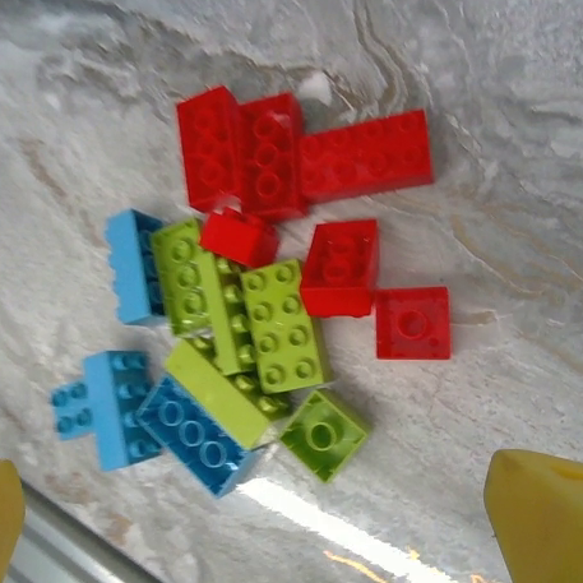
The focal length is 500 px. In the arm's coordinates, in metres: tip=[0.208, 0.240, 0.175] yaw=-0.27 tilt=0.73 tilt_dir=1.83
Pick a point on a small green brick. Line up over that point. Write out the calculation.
Small green brick: pixel (292, 360)
Going straight down, the gripper lands at: (394, 414)
Gap right in the picture: about -0.044 m
Gap up in the picture: about 0.027 m
Picture right, in the arm's axes = (cos(yaw), sin(yaw)) = (cos(-0.27), sin(-0.27)) = (0.964, -0.267)
Picture up, in the arm's axes = (-sin(yaw), cos(yaw)) = (0.267, 0.964)
Move = gap right * picture right + gap up * picture up = -0.044 * (0.964, -0.267) + 0.027 * (0.267, 0.964) = (-0.035, 0.038) m
New position = tip + move = (0.208, 0.240) + (-0.035, 0.038) = (0.173, 0.278) m
Distance to move = sqrt((-0.035)^2 + 0.038^2) = 0.052 m
Lined up already (within 0.02 m)? 0.052 >= 0.02, so no
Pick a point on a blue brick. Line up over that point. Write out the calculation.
Blue brick: pixel (128, 231)
Going straight down, the gripper lands at: (394, 414)
Gap right in the picture: about -0.134 m
Gap up in the picture: about 0.101 m
Picture right, in the arm's axes = (cos(yaw), sin(yaw)) = (cos(-0.27), sin(-0.27)) = (0.964, -0.267)
Picture up, in the arm's axes = (-sin(yaw), cos(yaw)) = (0.267, 0.964)
Move = gap right * picture right + gap up * picture up = -0.134 * (0.964, -0.267) + 0.101 * (0.267, 0.964) = (-0.102, 0.133) m
New position = tip + move = (0.208, 0.240) + (-0.102, 0.133) = (0.106, 0.373) m
Distance to move = sqrt((-0.102)^2 + 0.133^2) = 0.168 m
Lined up already (within 0.02 m)? 0.168 >= 0.02, so no
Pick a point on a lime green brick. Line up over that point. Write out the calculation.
Lime green brick: pixel (234, 401)
Going straight down, the gripper lands at: (394, 414)
Gap right in the picture: about -0.071 m
Gap up in the picture: about 0.007 m
Picture right, in the arm's axes = (cos(yaw), sin(yaw)) = (cos(-0.27), sin(-0.27)) = (0.964, -0.267)
Picture up, in the arm's axes = (-sin(yaw), cos(yaw)) = (0.267, 0.964)
Move = gap right * picture right + gap up * picture up = -0.071 * (0.964, -0.267) + 0.007 * (0.267, 0.964) = (-0.067, 0.026) m
New position = tip + move = (0.208, 0.240) + (-0.067, 0.026) = (0.141, 0.266) m
Distance to move = sqrt((-0.067)^2 + 0.026^2) = 0.072 m
Lined up already (within 0.02 m)? 0.072 >= 0.02, so no
